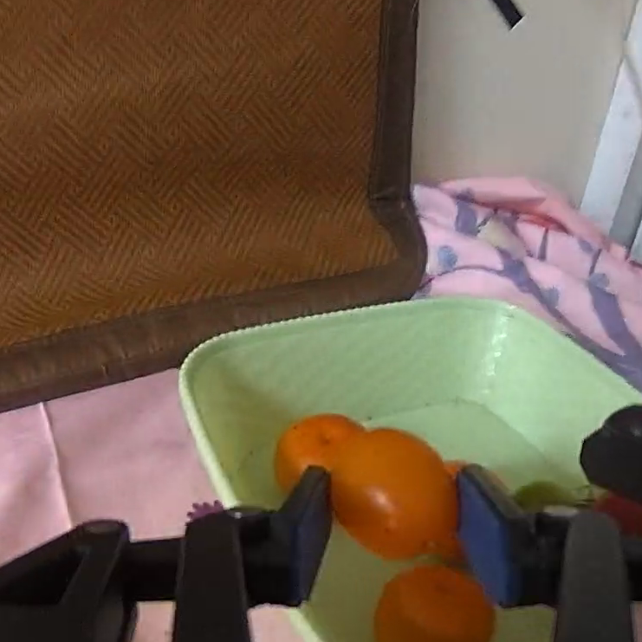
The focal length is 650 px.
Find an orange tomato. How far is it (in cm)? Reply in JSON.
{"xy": [307, 445], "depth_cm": 23.6}
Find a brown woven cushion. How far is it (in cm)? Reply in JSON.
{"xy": [94, 22], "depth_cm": 28.2}
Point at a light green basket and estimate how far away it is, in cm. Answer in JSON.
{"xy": [480, 379], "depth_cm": 32.1}
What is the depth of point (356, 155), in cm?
42.1
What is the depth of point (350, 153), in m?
0.418
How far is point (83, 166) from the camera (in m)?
0.319
